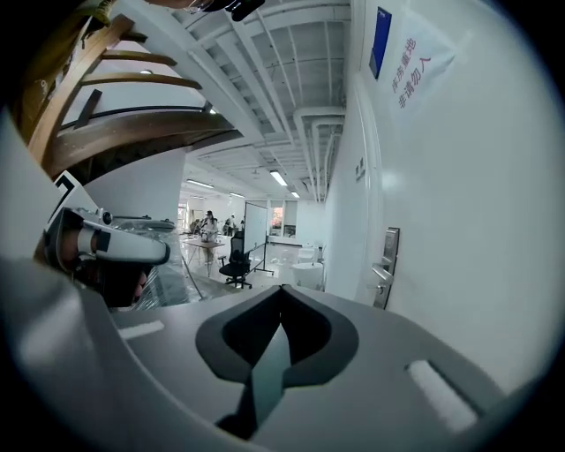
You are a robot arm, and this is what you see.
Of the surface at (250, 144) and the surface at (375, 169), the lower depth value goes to the surface at (375, 169).
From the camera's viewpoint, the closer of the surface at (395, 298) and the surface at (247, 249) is the surface at (395, 298).
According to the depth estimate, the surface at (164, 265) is 82.4 cm from the camera.
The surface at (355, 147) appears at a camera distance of 82.4 cm.
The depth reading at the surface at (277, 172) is 313.2 cm.
